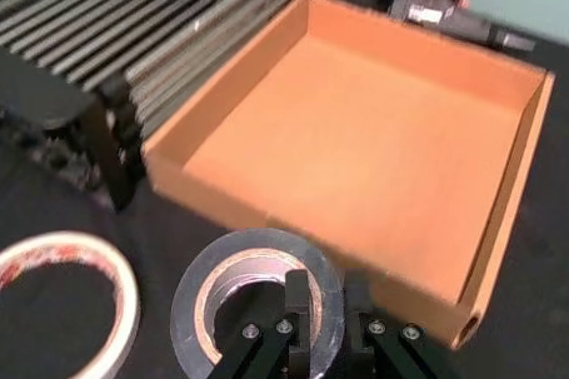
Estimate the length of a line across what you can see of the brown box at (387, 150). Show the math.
Real size ≈ 20.3 cm
Edges: (225, 65), (514, 217)
Size in the image = √((514 - 225)² + (217 - 65)²) = 327 px
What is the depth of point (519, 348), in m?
0.250
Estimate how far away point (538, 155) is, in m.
0.344
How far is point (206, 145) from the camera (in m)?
0.335
